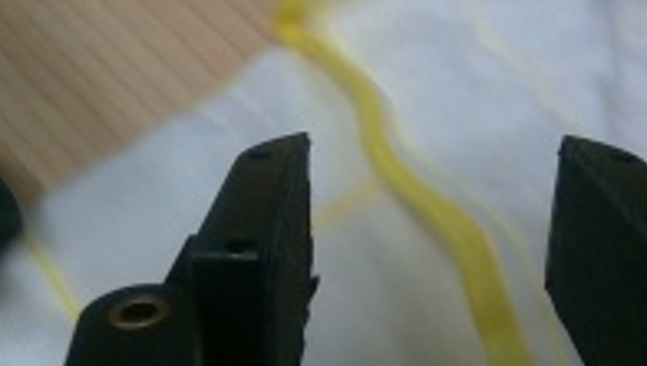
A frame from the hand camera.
<question>the depth at the cloth seen at (523, 51)? I need it in cm. Format: JSON</question>
<answer>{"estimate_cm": 17.9}</answer>
<question>I'm wondering how far the cloth seen at (523, 51) is from the spot at (404, 262). I need it in cm. Format: JSON</question>
<answer>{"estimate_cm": 6.5}</answer>
<question>Which of the spot at (404, 262) or the spot at (265, 61) is the shorter distance from the camera? Format: JSON</question>
<answer>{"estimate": "spot at (404, 262)"}</answer>
<question>Depth of the spot at (503, 278) from the viewer? I need it in cm. Format: JSON</question>
<answer>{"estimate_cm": 15.1}</answer>
